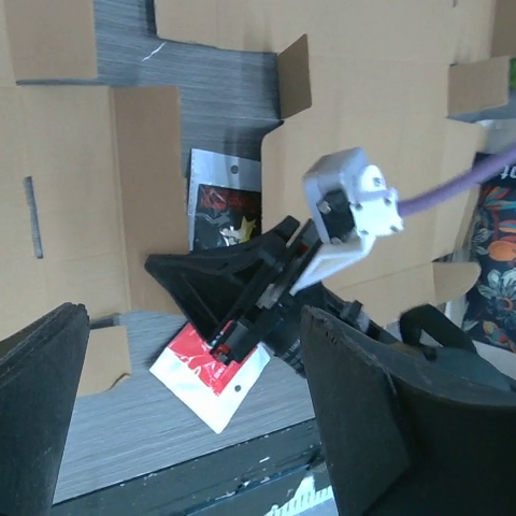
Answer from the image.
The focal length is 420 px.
Moving forward 44 centimetres along where it's aimed, does the hand stay short of the cardboard at pixel (376, 72)?
=> no
Quick one: lateral offset from the jaws to the cardboard at pixel (376, 72), in centimeters?
=> right: 19
